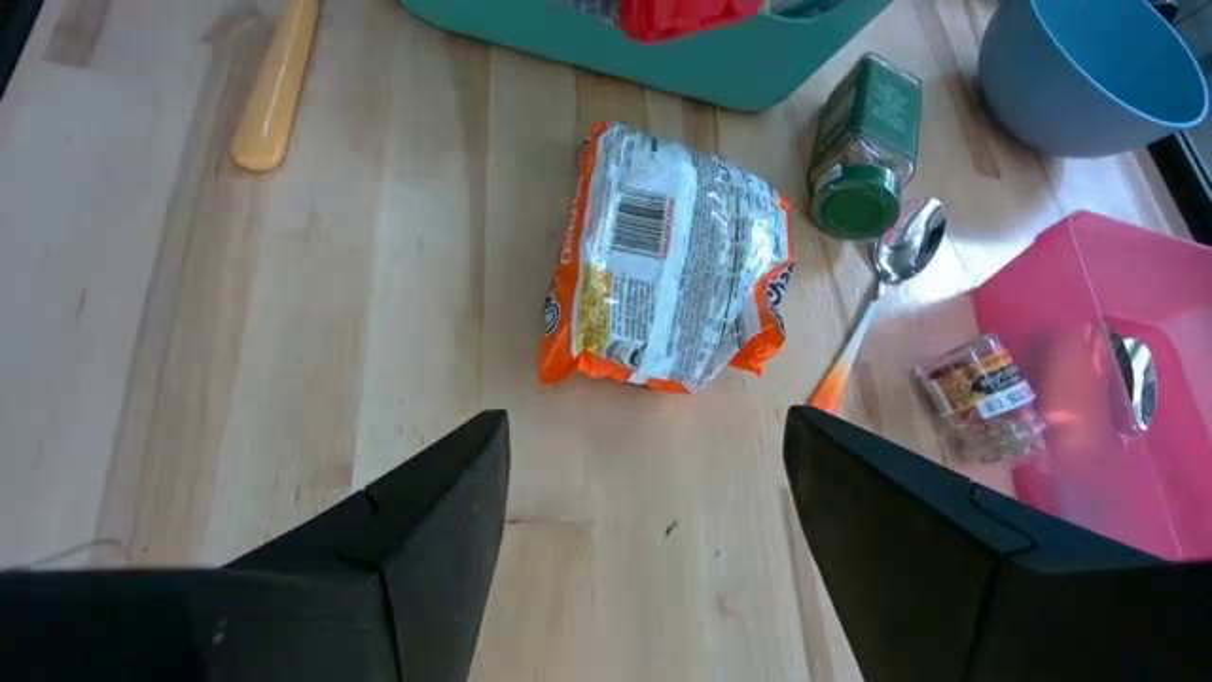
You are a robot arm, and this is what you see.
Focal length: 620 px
Edge to edge, the ramen packet at (675, 266) spans 105 millimeters.
A grasp on the green spice jar at (864, 152) requires a jaw opening of about 57 millimeters.
The ramen packet at (675, 266) and the pink bin at (1095, 491) are 220 millimeters apart.
